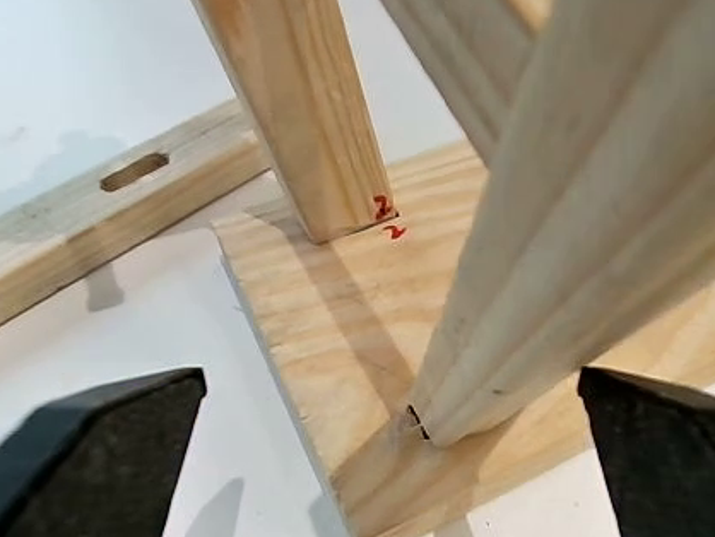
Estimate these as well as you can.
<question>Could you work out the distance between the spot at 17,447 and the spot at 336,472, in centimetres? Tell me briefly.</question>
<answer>roughly 9.6 cm</answer>
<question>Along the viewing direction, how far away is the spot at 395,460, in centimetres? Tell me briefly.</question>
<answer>14.6 cm from the camera.</answer>
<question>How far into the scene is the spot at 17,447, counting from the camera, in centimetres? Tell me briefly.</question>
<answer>Its depth is about 6.4 cm.</answer>
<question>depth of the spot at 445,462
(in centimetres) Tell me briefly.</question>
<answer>I'd say 14.5 cm.</answer>
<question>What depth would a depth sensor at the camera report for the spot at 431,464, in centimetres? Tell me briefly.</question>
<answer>Roughly 14.5 cm from the viewpoint.</answer>
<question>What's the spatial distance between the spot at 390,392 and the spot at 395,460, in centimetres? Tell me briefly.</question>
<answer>Straight line: 2.2 cm.</answer>
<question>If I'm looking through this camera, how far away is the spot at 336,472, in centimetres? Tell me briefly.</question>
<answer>About 14.5 cm from the camera.</answer>
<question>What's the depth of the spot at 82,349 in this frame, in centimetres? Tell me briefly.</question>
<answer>About 20.4 cm.</answer>
